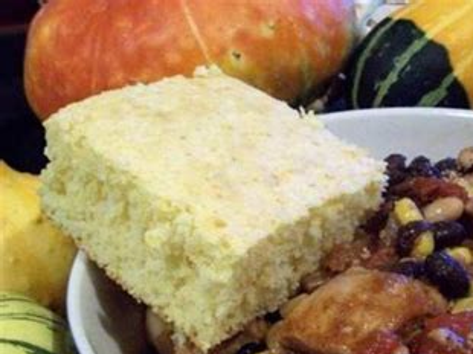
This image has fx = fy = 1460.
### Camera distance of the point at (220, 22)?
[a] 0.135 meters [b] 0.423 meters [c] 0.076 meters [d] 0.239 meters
b

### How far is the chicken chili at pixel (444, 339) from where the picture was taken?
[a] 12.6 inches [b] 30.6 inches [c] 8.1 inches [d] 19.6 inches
a

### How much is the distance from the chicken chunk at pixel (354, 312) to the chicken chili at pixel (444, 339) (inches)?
0.9 inches

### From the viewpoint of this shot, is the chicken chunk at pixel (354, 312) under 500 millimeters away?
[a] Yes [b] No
a

